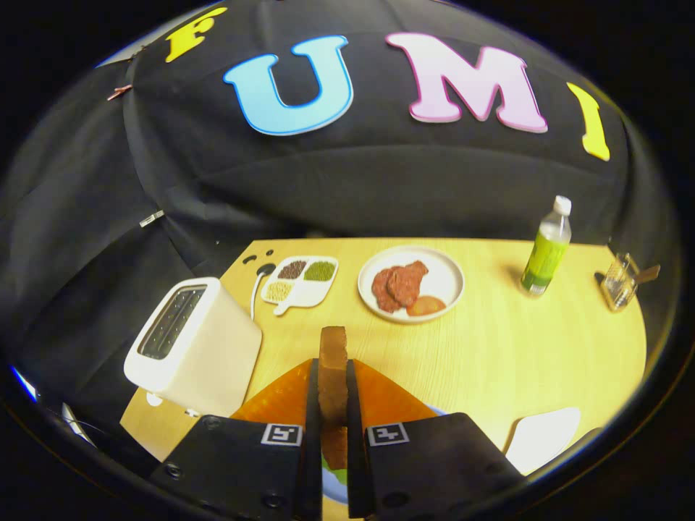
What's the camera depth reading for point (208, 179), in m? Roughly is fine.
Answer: About 0.64 metres
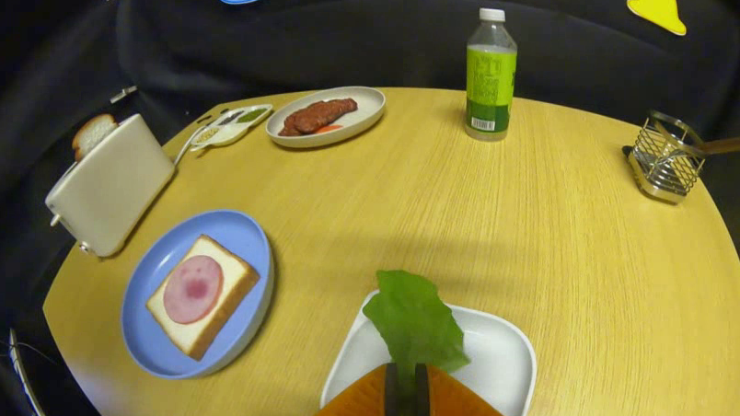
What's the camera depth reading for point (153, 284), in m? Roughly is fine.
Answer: About 0.28 metres
